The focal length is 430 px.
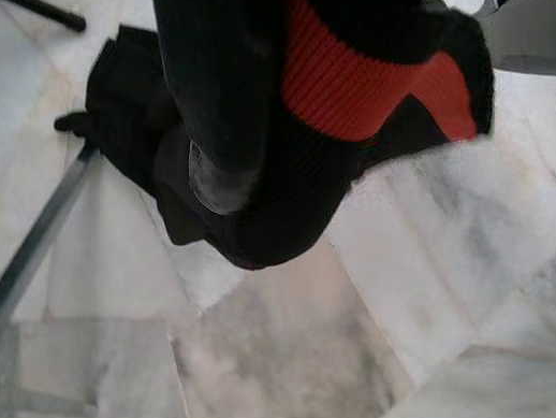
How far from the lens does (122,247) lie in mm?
603

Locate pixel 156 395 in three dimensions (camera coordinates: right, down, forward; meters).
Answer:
(-0.180, 0.276, 0.611)

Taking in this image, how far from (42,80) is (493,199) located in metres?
0.66

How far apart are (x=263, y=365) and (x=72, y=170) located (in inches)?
14.84

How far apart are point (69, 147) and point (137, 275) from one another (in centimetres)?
20.5

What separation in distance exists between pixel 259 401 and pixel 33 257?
38.5 cm

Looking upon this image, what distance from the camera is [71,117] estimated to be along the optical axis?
0.58 m

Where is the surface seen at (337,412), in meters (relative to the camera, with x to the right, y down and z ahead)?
(0.089, 0.303, 0.629)

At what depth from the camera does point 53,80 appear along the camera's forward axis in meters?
0.59

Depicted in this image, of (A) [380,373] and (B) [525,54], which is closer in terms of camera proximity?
(B) [525,54]

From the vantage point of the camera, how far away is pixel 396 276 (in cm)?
62.8

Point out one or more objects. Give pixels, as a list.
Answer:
- red band [351, 83]

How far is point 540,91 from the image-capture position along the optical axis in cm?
64.1

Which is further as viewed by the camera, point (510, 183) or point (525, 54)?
point (510, 183)

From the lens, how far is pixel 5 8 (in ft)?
1.94

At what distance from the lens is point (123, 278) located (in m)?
0.60

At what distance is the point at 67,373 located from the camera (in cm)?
60.1
